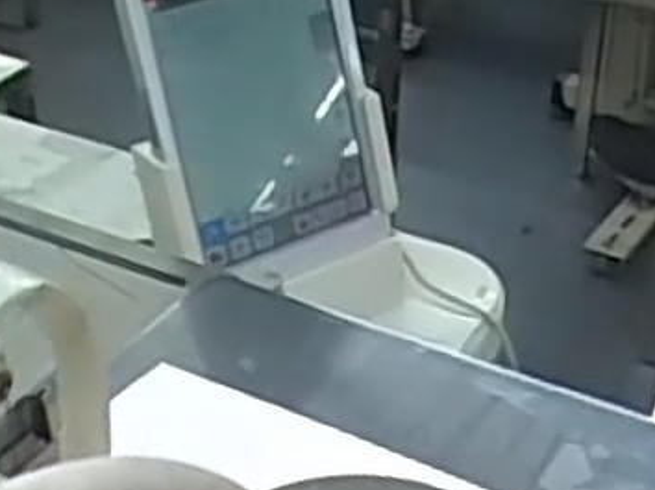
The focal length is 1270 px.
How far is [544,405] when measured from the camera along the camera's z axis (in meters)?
0.56

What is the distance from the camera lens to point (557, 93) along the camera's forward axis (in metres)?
2.65

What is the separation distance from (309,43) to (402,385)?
0.908 ft

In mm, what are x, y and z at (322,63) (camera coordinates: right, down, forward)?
(-3, -111, 780)

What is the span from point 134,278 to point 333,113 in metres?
0.19

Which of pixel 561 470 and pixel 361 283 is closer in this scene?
pixel 561 470

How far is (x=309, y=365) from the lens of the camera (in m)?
0.58

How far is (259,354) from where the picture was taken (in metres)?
0.59

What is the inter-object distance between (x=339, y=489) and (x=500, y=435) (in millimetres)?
78

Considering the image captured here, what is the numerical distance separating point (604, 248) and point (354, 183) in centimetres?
160.9

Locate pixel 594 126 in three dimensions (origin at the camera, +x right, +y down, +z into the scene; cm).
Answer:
(55.2, -24.4, 266.2)

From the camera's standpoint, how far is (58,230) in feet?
2.31

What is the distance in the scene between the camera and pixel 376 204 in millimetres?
815

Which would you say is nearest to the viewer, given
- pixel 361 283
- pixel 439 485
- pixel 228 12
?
pixel 439 485

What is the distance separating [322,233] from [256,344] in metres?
0.20

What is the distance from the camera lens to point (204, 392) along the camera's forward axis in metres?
0.58

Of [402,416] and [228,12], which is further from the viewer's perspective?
[228,12]

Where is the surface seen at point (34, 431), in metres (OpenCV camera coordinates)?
(-0.093, 0.059, 0.399)

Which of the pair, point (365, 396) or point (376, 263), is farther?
point (376, 263)

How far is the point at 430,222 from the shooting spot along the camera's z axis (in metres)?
2.43

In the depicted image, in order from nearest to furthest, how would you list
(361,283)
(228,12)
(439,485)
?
(439,485)
(228,12)
(361,283)

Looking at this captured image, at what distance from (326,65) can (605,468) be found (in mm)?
339

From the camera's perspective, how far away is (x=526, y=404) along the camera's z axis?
567mm
